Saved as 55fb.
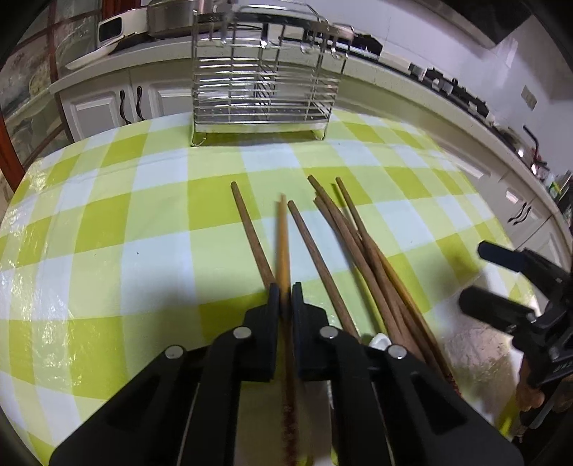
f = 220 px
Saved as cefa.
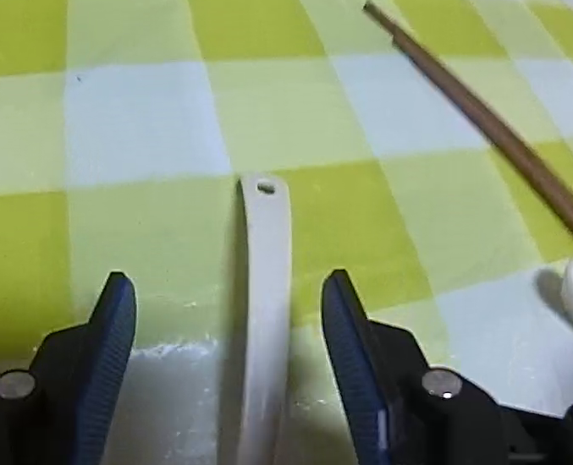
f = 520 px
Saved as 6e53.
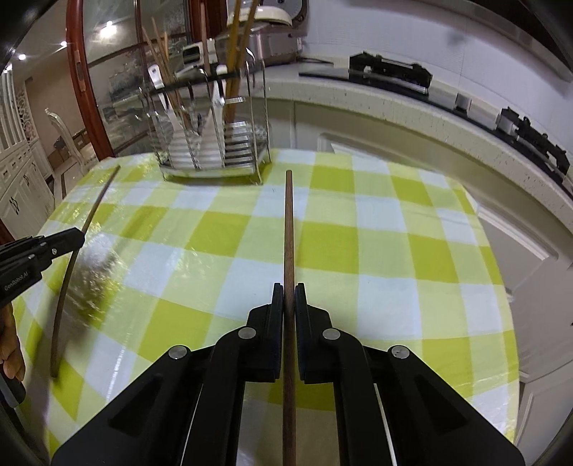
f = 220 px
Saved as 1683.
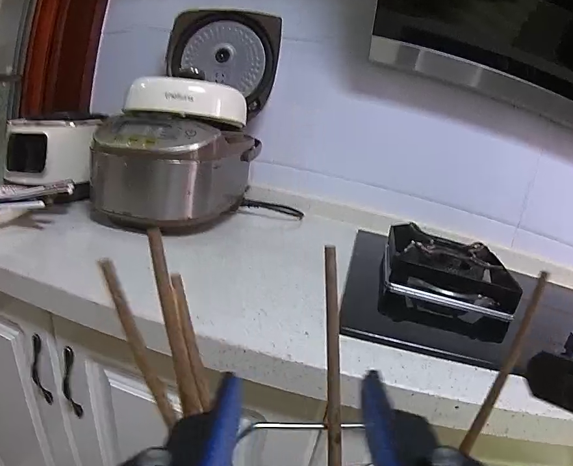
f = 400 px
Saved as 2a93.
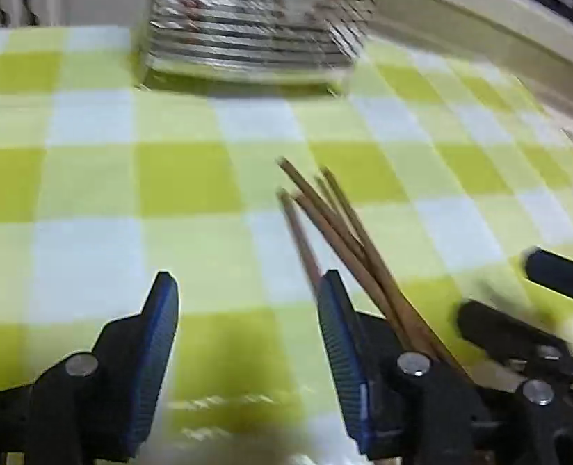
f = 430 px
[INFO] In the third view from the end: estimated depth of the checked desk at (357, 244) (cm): 20.6
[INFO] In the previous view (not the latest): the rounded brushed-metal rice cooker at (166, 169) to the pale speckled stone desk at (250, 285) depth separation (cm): 8.1
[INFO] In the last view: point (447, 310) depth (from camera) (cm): 22.7
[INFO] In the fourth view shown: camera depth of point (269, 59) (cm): 81.5
